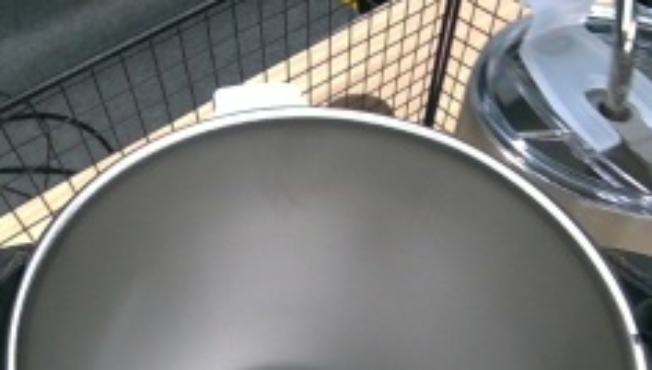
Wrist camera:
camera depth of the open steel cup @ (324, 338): 11.7 cm
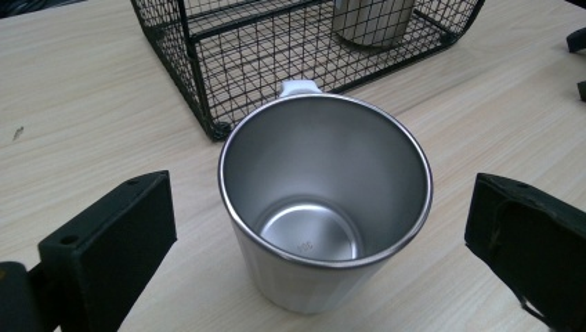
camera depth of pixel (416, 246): 20.5 cm
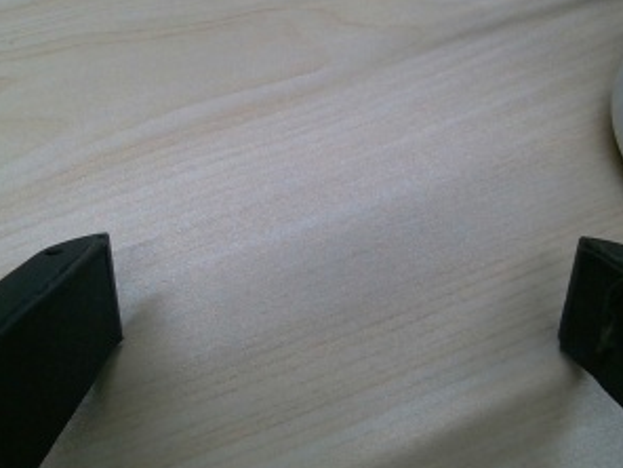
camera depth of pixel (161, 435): 9.0 cm
